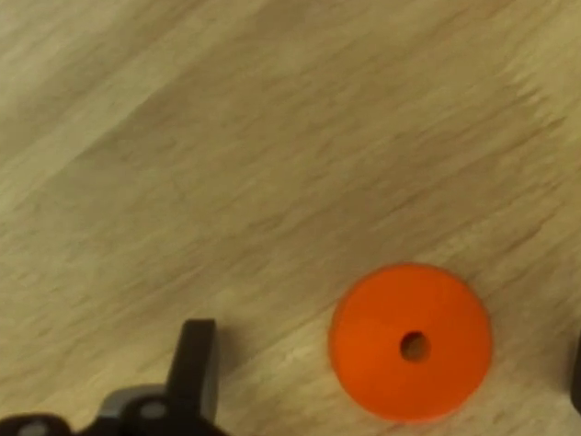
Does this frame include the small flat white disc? no
